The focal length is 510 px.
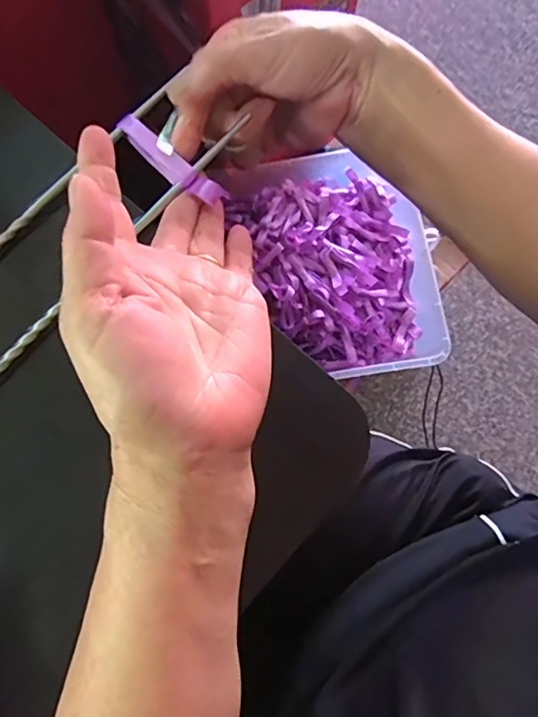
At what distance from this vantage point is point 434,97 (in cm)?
29.5

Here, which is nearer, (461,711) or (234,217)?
(461,711)

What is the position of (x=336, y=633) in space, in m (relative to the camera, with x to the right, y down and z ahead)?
(0.050, 0.204, 0.381)

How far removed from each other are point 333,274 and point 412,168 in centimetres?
32.2

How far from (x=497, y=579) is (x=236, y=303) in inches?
7.67

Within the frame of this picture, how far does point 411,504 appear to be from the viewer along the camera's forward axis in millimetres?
444

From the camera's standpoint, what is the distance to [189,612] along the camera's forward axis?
0.194 metres

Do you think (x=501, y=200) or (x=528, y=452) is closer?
(x=501, y=200)

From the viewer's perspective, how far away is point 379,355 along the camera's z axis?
65.8cm

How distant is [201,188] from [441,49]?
1207mm

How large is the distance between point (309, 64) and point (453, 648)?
1.001ft

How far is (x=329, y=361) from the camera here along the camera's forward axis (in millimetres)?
659

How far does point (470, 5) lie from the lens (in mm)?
1225

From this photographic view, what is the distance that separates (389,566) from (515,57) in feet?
4.149

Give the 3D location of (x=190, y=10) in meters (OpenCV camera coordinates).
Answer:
(-0.068, -0.300, 0.442)

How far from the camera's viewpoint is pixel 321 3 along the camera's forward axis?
21.87 inches

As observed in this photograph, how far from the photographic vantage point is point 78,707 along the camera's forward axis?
0.189 metres

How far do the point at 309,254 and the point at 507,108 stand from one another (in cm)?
84.5

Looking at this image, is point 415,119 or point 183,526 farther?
point 415,119

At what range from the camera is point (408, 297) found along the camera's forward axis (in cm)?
68.8

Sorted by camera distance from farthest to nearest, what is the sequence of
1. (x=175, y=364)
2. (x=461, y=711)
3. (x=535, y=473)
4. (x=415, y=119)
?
1. (x=535, y=473)
2. (x=415, y=119)
3. (x=461, y=711)
4. (x=175, y=364)

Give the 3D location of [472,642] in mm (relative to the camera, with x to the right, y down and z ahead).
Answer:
(98, 136, 246)

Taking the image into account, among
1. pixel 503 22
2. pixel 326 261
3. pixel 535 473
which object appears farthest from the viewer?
pixel 503 22
